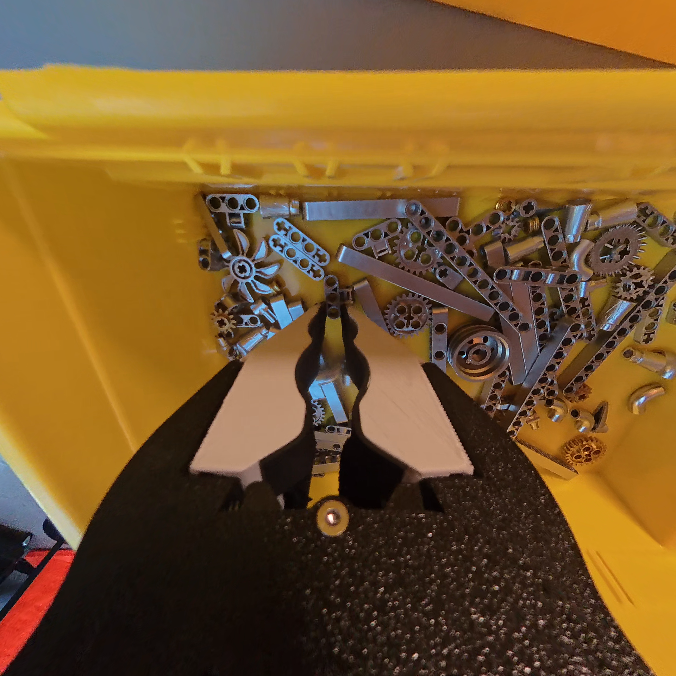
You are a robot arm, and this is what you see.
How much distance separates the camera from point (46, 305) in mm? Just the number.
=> 71
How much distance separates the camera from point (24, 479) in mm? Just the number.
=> 73
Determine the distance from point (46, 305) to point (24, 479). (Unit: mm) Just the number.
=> 45
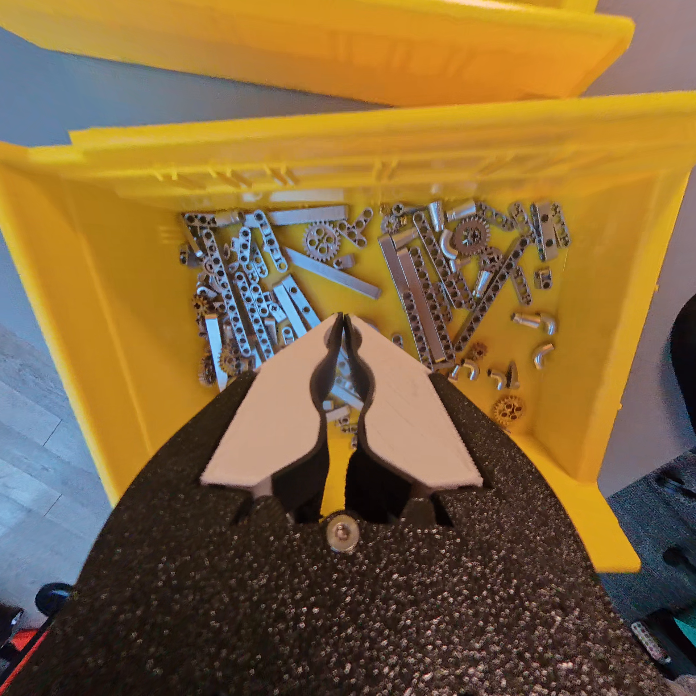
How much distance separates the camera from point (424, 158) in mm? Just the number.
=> 119
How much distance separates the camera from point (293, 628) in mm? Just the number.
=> 41
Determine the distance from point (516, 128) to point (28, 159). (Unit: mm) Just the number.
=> 175
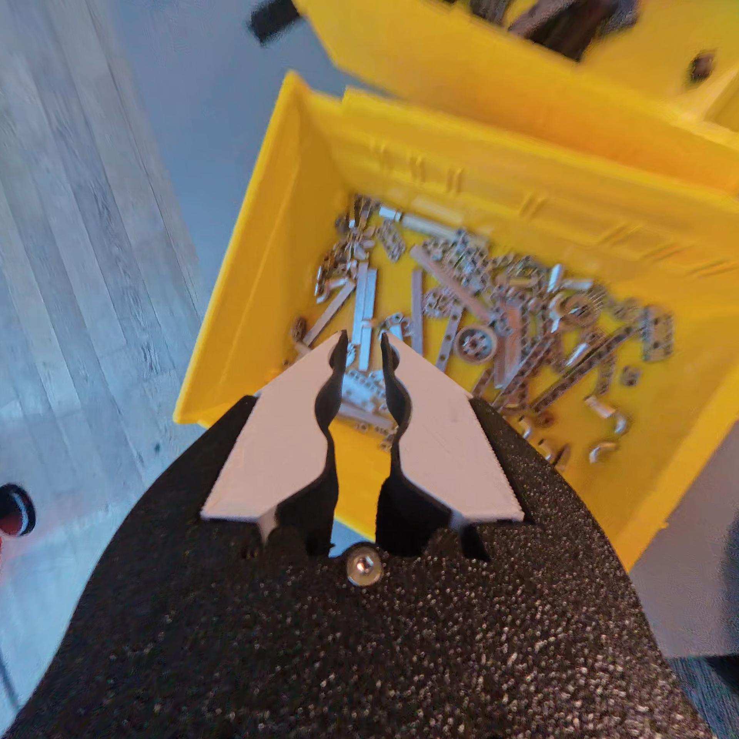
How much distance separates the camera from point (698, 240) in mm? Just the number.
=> 145
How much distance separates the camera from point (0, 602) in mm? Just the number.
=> 1481
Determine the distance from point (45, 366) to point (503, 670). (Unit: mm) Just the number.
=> 1827
